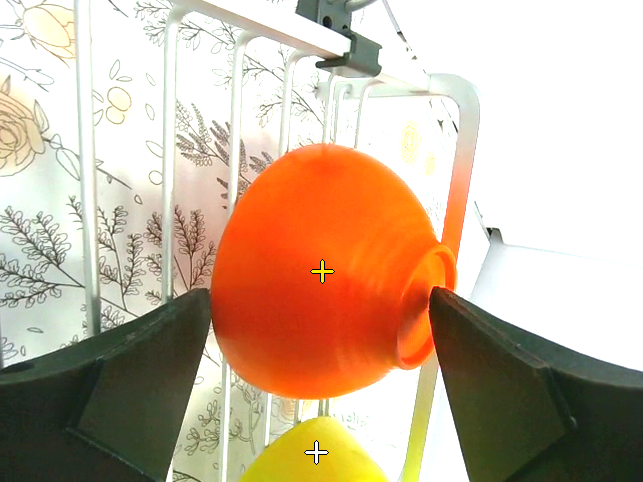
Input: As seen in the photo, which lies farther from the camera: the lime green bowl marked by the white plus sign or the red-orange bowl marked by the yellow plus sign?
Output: The lime green bowl is further.
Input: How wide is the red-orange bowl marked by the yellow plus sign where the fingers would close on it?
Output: My estimate is 7.9 centimetres.
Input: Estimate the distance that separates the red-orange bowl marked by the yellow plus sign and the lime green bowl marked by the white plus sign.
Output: The distance is about 10.8 centimetres.
